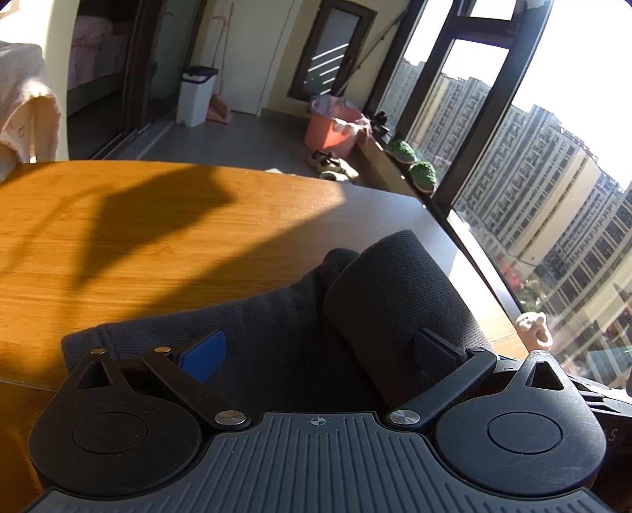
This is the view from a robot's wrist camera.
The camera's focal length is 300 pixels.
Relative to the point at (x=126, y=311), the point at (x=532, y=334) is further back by 0.535 metres.
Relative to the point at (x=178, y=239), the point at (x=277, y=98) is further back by 1.924 metres.
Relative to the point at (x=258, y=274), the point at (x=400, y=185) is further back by 1.309 metres.
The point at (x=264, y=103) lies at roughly 2.135 metres from the camera.
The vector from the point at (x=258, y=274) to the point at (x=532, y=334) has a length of 0.870 metres.
